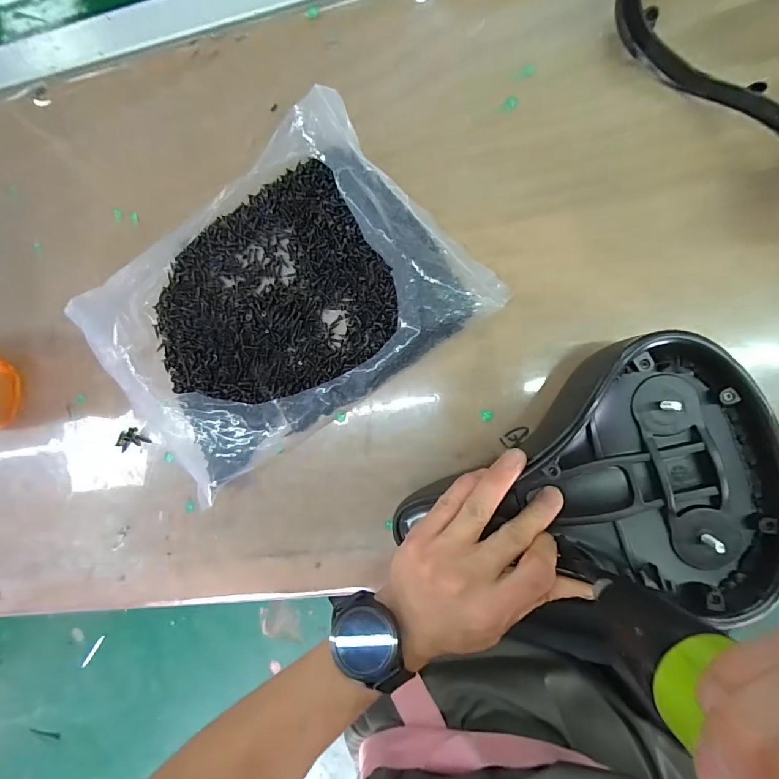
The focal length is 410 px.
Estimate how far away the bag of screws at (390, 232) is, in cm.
33.9
